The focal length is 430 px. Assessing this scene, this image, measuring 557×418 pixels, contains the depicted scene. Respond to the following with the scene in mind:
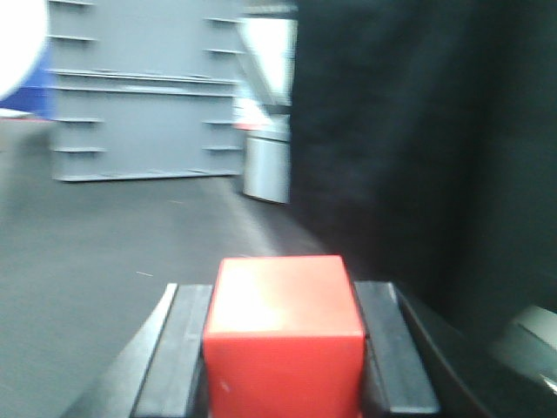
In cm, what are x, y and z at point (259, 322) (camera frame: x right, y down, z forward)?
(-0.4, 2.6, 8.7)

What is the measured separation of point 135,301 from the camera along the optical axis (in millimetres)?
570

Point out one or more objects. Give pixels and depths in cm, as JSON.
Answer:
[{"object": "magnetic block", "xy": [285, 339], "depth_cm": 8.5}]

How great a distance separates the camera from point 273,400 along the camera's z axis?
0.087 m

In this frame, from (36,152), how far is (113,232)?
28.9cm

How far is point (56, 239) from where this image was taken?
737mm

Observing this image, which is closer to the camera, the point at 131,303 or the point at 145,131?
the point at 131,303

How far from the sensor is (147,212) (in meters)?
0.889

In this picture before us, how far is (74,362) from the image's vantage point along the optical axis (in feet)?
1.482

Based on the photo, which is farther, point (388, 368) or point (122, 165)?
point (122, 165)

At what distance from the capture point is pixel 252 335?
0.278 feet

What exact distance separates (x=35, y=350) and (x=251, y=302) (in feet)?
1.543

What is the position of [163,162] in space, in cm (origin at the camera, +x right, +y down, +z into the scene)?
(-22.5, -6.3, 84.3)

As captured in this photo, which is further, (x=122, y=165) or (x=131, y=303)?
(x=122, y=165)

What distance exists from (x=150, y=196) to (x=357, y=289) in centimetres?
90.3

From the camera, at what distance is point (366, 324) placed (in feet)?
0.370

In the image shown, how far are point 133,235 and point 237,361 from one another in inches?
29.48

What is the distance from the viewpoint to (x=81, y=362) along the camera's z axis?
453 millimetres
